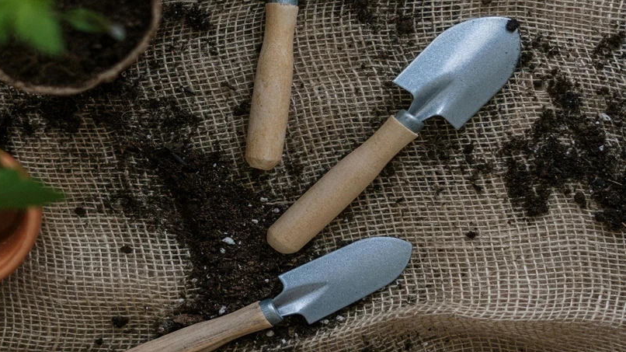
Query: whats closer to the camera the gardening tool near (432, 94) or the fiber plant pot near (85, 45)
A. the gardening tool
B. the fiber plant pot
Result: B.
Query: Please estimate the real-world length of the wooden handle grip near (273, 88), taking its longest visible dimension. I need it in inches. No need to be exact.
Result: 4 in.
